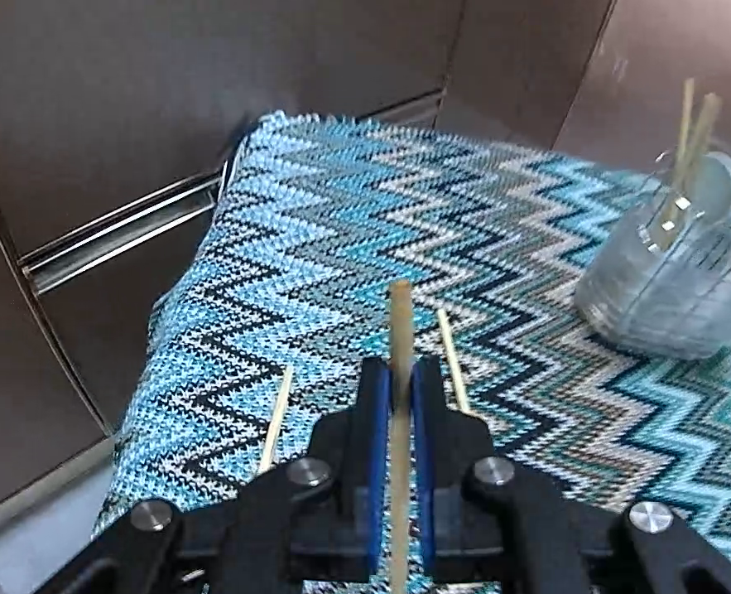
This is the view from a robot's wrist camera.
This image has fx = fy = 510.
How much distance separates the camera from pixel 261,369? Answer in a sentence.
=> In camera coordinates, pixel 261,369 has a depth of 29.8 centimetres.
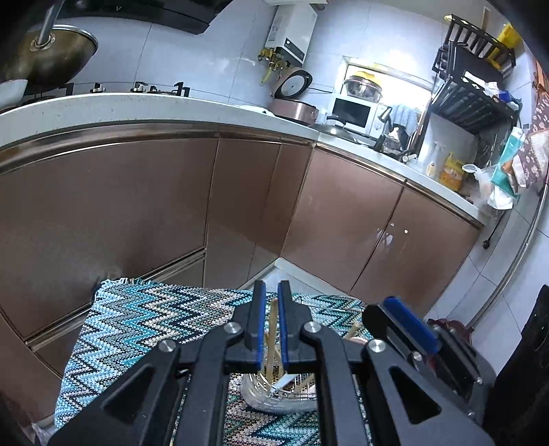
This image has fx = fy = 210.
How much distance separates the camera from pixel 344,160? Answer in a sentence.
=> In camera coordinates, pixel 344,160 has a depth of 85.6 centimetres.
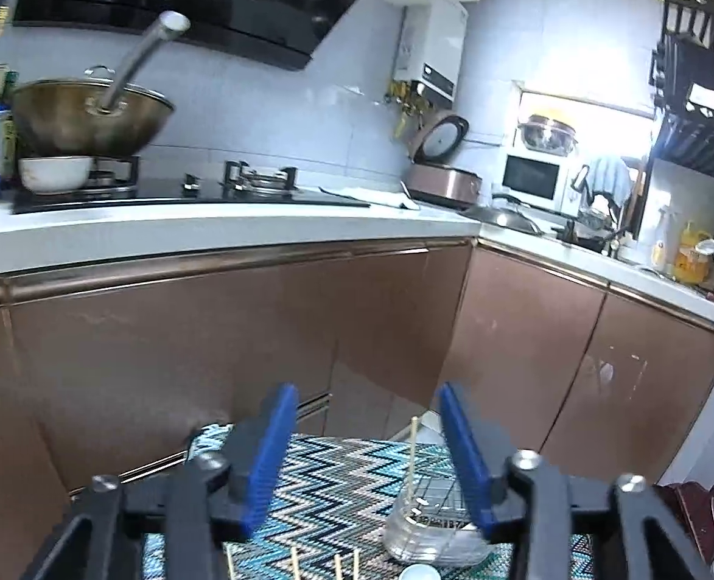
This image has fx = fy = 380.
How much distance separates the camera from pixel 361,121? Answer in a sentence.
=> In camera coordinates, pixel 361,121 has a depth of 136.3 centimetres.
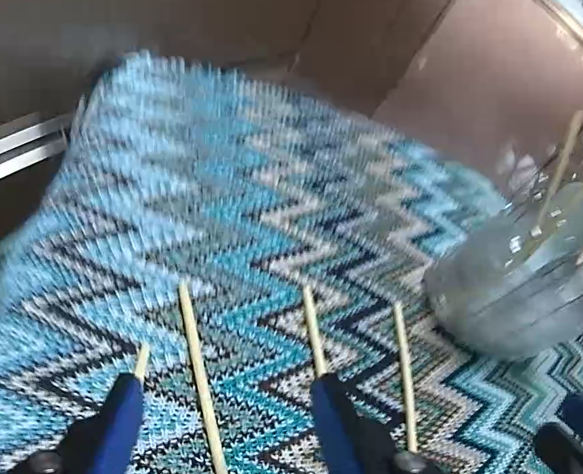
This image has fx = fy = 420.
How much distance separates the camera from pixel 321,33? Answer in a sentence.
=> In camera coordinates, pixel 321,33 has a depth of 57.5 centimetres.
